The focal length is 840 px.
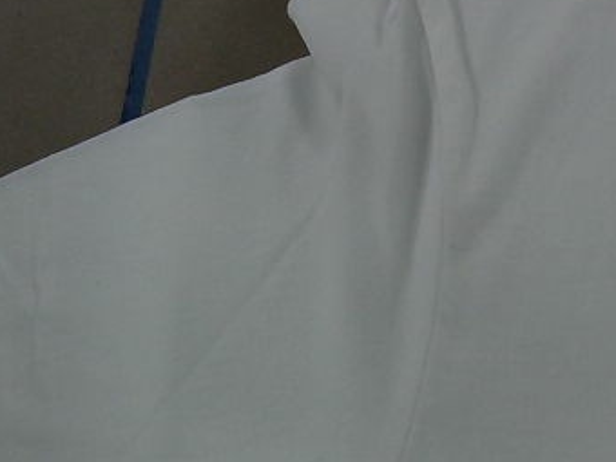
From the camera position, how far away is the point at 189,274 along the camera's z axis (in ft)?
1.089

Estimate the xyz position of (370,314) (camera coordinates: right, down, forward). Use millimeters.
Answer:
(22, 29, 293)

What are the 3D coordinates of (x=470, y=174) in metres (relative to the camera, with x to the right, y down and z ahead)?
(0.057, -0.020, 0.295)

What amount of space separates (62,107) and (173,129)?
0.210 ft

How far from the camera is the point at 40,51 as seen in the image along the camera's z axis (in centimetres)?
41.2

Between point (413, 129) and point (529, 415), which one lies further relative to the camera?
point (413, 129)

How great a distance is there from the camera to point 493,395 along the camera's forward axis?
264 mm

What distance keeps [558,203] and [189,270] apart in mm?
144

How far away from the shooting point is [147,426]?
31.6 centimetres

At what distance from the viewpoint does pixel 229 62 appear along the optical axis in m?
0.362

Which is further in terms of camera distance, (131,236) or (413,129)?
(131,236)

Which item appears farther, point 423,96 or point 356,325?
point 423,96

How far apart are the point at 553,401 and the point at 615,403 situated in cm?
1.9

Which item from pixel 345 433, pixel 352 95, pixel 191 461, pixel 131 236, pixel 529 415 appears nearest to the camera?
pixel 529 415

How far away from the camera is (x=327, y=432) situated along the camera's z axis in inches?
11.19

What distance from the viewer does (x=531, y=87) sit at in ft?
0.975

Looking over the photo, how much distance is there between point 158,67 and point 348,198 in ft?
0.387

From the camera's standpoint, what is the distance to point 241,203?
1.092 ft

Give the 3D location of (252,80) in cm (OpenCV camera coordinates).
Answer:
(-2.2, -6.1, 35.2)

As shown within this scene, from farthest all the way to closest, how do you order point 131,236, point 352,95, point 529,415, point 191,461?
1. point 131,236
2. point 352,95
3. point 191,461
4. point 529,415

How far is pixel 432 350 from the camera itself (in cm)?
27.8

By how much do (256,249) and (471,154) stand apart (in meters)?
0.089

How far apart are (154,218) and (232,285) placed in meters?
0.050
